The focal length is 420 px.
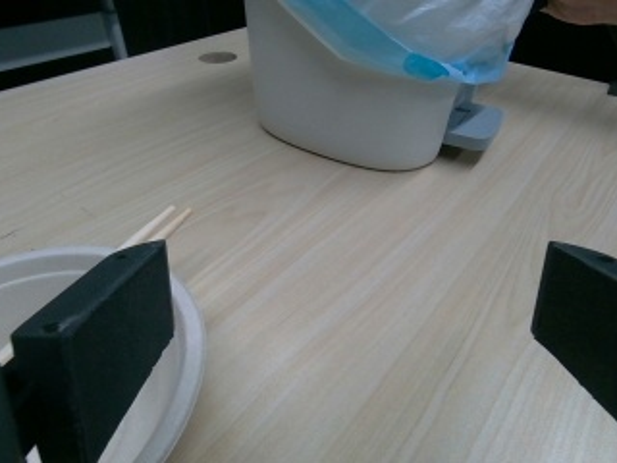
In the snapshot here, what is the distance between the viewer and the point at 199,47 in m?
0.582

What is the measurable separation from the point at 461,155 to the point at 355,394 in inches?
9.69

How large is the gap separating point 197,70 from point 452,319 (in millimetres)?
431

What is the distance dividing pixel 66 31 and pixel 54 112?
1.816m

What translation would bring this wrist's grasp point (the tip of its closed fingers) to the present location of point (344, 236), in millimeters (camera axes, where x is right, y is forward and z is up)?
(12, 159, 4)

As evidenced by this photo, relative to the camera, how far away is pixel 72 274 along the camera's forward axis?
7.58 inches

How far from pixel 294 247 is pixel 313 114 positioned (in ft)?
0.393

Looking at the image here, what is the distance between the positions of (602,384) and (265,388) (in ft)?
0.463

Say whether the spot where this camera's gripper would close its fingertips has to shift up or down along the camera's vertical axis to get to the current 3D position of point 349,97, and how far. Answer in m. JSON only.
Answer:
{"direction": "up", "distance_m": 0.104}

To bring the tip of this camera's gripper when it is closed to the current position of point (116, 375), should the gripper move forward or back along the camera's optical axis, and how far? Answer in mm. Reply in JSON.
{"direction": "back", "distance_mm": 40}

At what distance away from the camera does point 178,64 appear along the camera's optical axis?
52.5 centimetres

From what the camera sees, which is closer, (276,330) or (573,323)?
(573,323)

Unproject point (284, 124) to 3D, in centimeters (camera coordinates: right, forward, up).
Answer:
(-2.0, 35.3, 9.0)

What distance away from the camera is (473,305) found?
228mm

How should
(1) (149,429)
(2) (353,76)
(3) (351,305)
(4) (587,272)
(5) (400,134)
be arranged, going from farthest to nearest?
(5) (400,134) > (2) (353,76) > (3) (351,305) > (1) (149,429) > (4) (587,272)

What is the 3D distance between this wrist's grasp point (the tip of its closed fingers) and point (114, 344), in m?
0.062

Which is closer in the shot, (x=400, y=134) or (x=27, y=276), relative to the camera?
(x=27, y=276)

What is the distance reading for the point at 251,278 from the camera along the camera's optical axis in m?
0.243

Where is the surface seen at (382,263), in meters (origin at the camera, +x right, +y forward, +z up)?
(0.045, 0.253, -0.019)

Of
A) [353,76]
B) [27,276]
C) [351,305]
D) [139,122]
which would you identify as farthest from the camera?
[139,122]

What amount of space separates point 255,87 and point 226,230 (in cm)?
15.3

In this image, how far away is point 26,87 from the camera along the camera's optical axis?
0.463 m

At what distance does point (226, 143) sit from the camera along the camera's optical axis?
1.205 ft

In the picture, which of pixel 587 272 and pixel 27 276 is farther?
pixel 27 276

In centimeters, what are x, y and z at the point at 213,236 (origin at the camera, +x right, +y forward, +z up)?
(-6.1, 27.0, -0.3)

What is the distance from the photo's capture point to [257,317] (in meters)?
0.221

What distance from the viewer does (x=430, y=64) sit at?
25.6 centimetres
